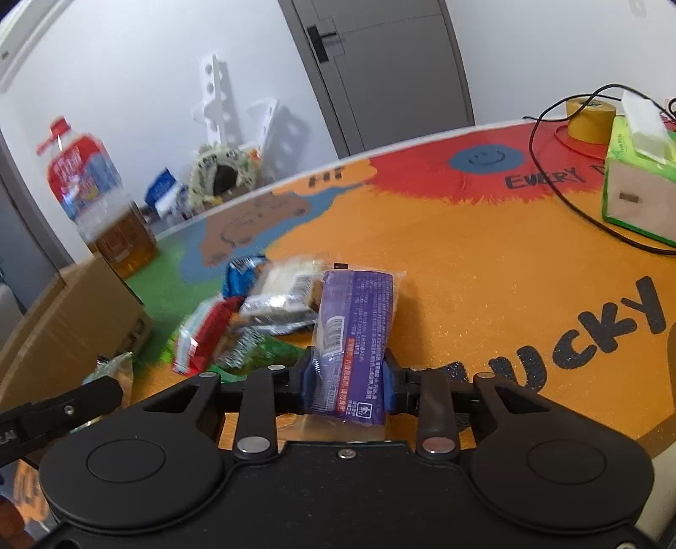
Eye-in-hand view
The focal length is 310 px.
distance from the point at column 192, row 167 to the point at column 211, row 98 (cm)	43
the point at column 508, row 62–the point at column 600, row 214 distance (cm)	123
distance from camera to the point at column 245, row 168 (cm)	152
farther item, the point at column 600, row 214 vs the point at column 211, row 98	point at column 211, row 98
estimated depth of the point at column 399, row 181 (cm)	35
